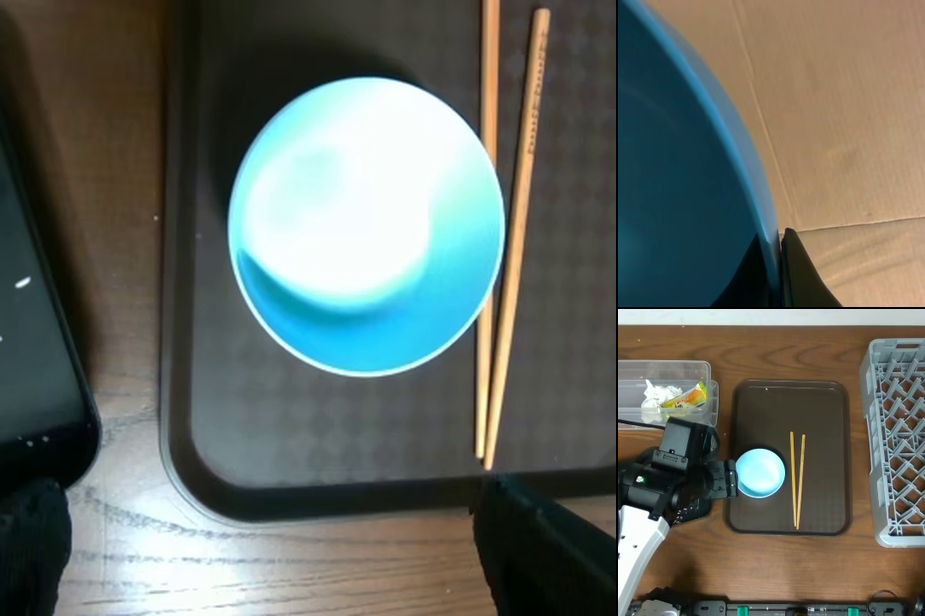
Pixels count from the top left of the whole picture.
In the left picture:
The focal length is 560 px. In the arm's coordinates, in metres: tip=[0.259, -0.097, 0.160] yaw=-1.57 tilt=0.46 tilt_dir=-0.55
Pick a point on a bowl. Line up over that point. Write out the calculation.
Bowl: pixel (366, 225)
Spot straight below the gripper: (175, 358)
Gap right in the picture ≈ 0.092 m
Gap up in the picture ≈ 0.063 m
Picture right, in the arm's axes = (cos(yaw), sin(yaw)) = (cos(-1.57), sin(-1.57)) = (0.001, -1.000)
Picture up, in the arm's axes = (-sin(yaw), cos(yaw)) = (1.000, 0.001)
Move = gap right × picture right + gap up × picture up = 0.092 × (0.001, -1.000) + 0.063 × (1.000, 0.001) = (0.063, -0.092) m
Goal = tip + move = (0.259, -0.097) + (0.063, -0.092) = (0.322, -0.189) m
Distance to move = √(0.063² + (-0.092)²) = 0.112 m
Lined up to begin with (within 0.02 m)? 0.112 ≥ 0.02, so no
